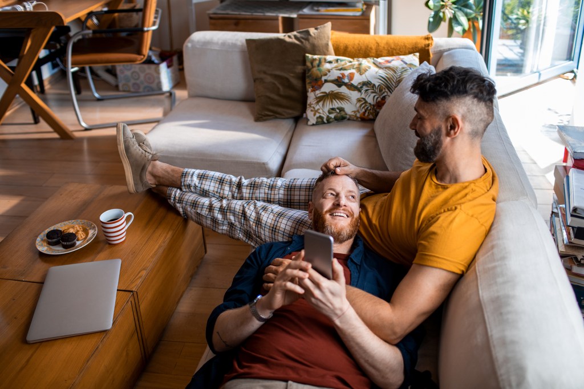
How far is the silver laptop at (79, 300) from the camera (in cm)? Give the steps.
Edge pixels: (26, 341), (121, 260)
True size ≈ 38.1 cm
Apparent size = sqrt((121 - 26)^2 + (341 - 260)^2) = 125 px
Focal length ≈ 550 px
Distance from the camera = focal length * true size / apparent size = 550 * 38.1 / 125 = 167.6 cm
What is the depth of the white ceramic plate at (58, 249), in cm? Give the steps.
Edge pixels: (35, 245), (97, 229)
True size ≈ 22.9 cm
Apparent size = sqrt((97 - 35)^2 + (245 - 229)^2) = 64 px
Distance from the camera = focal length * true size / apparent size = 550 * 22.9 / 64 = 196.8 cm
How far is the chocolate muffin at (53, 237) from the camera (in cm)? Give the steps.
Edge pixels: (45, 234), (62, 234)
True size ≈ 5.9 cm
Apparent size = 62 - 45 = 17 px
Distance from the camera = focal length * true size / apparent size = 550 * 5.9 / 17 = 190.9 cm
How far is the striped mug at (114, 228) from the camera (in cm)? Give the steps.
Edge pixels: (116, 208), (116, 244)
True size ≈ 12.6 cm
Apparent size = 244 - 208 = 36 px
Distance from the camera = focal length * true size / apparent size = 550 * 12.6 / 36 = 192.5 cm
